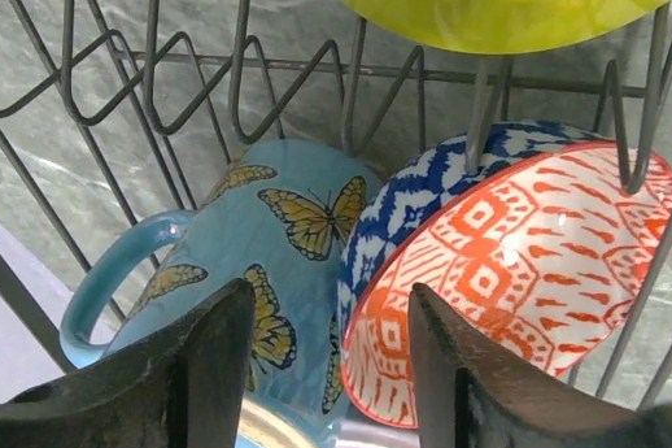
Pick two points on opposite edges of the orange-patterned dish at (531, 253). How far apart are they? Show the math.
Actual size ~ 11.4 cm
Edge pixels: (350, 396), (671, 172)
Apparent size = sqrt((671 - 350)**2 + (396 - 172)**2) = 391 px
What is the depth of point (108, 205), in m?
0.363
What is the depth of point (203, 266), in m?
0.185
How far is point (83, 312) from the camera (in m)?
0.230
